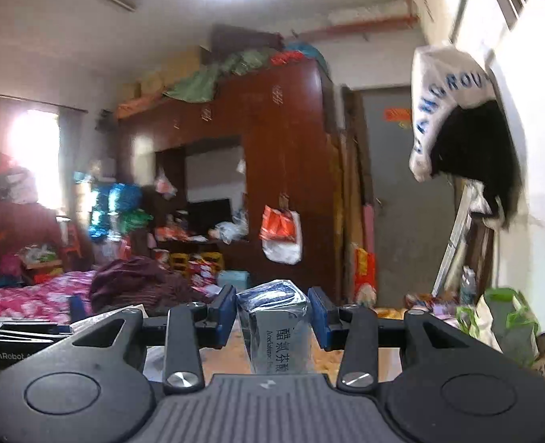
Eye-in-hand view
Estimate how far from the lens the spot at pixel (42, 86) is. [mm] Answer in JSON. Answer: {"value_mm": 2647}
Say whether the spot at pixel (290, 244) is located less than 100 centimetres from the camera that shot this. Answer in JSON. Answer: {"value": false}
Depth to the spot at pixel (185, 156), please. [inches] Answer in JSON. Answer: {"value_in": 139.4}
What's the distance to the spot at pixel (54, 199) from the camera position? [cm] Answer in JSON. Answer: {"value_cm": 292.9}
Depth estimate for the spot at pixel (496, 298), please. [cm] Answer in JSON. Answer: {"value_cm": 66.3}
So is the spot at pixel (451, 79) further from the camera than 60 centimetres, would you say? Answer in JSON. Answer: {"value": true}
